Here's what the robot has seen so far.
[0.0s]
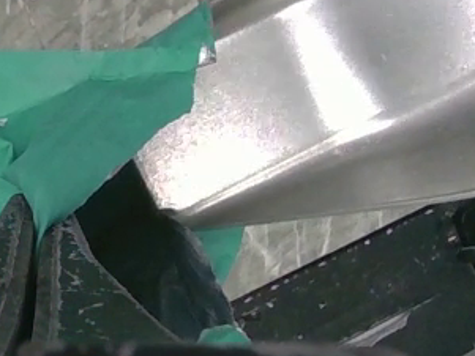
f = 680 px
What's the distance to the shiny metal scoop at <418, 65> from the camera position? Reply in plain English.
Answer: Around 19.5 cm.
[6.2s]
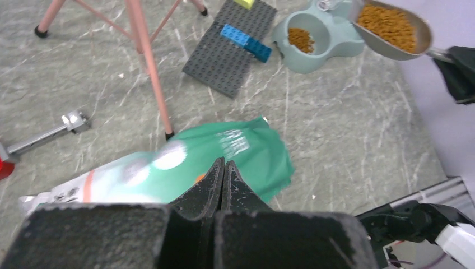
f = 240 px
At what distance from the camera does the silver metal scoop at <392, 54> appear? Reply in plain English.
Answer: Depth: 36.7 cm.
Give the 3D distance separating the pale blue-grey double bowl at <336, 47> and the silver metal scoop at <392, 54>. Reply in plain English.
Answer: Around 28.2 cm.
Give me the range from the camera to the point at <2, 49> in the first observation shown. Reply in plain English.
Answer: About 43.6 cm from the camera.
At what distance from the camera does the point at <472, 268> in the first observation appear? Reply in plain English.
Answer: About 59.1 cm from the camera.
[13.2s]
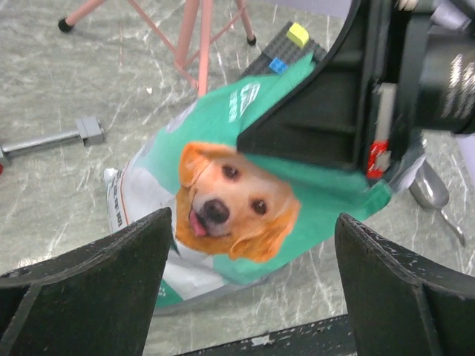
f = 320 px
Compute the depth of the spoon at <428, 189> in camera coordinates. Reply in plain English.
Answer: Roughly 70.7 cm from the viewpoint.
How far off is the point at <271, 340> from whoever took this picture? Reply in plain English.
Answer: 50.0 cm or so.
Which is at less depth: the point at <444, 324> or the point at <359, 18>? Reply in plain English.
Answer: Should be the point at <444, 324>.
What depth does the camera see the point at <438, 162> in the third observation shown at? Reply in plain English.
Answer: 75.8 cm.
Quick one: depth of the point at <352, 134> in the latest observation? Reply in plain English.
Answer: That's 18.1 cm.
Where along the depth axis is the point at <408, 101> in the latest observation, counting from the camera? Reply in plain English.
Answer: About 15.3 cm from the camera.
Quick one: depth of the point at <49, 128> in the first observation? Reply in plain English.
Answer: Approximately 16.2 cm.
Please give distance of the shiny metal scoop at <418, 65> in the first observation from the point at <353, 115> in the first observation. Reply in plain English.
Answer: I get 2.1 cm.
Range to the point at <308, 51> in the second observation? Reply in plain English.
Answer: I'd estimate 64.3 cm.
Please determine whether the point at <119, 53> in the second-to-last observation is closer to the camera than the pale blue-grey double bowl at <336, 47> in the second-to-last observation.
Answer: yes
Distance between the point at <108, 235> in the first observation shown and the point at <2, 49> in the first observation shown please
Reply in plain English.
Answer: About 29.6 cm.
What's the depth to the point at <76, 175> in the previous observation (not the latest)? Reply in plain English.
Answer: Roughly 44.5 cm.
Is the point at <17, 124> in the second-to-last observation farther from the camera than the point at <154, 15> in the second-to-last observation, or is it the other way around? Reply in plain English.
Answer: The farther one is the point at <154, 15> in the second-to-last observation.
